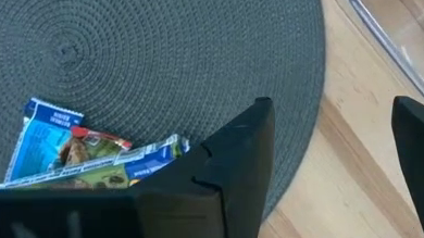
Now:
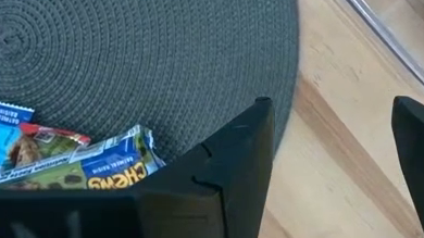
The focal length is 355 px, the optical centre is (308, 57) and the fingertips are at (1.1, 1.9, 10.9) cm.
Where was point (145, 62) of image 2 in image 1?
[184, 77]
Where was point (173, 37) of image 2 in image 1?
[211, 56]
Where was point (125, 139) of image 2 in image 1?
[164, 146]
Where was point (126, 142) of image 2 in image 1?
[164, 149]
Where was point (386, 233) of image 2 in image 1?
out of view
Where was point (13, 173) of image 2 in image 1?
[65, 171]
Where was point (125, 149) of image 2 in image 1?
[163, 155]
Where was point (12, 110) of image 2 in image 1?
[65, 114]
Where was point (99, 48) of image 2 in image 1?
[143, 62]
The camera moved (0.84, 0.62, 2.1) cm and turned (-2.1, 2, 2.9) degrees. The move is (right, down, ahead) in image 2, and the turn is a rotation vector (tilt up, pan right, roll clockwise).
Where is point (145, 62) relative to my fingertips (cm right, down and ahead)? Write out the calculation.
In image 1: (184, 77)
Lens distortion: small
With the camera's turn undone = (184, 77) rotated by (2.1, -2, -2.9) degrees = (171, 71)
Shift in x = 171 - 145 = 26 px
Pixels from centre = 171 - 308 = -137 px
Depth = (focal length · move right - pixels from centre · move ahead) / shift = (355 · 0.84 - (-137) · 2.1) / 26 = (298.2 - (-287.7)) / 26 = 585.9 / 26 = 22.5 cm
Right of the camera = (x - centre x) · depth / focal length = (145 - 308) · 22.5 / 355 = -10.3 cm
Down from the camera = (y - centre y) · depth / focal length = (62 - 57) · 22.5 / 355 = 0.3 cm
From the fingertips = (right, down, depth) - fingertips = (-10.3, 0.3, 22.5) - (1.1, 1.9, 10.9) = (-11.4, -1.6, 11.6) cm
Between the fingers? no
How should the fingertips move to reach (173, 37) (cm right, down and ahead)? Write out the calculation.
In image 1: (211, 56)
Lens distortion: small
With the camera's turn undone = (211, 56) rotated by (2.1, -2, -2.9) degrees = (197, 48)
Shift in x = 197 - 173 = 24 px
Pixels from centre = 197 - 308 = -111 px
Depth = (focal length · move right - pixels from centre · move ahead) / shift = (355 · 0.84 - (-111) · 2.1) / 24 = (298.2 - (-233.1)) / 24 = 531.3 / 24 = 22.1 cm
Right of the camera = (x - centre x) · depth / focal length = (173 - 308) · 22.1 / 355 = -8.4 cm
Down from the camera = (y - centre y) · depth / focal length = (37 - 57) · 22.1 / 355 = -1.2 cm
From the fingertips = (right, down, depth) - fingertips = (-8.4, -1.2, 22.1) - (1.1, 1.9, 10.9) = (-9.5, -3.1, 11.2) cm
Between the fingers? no
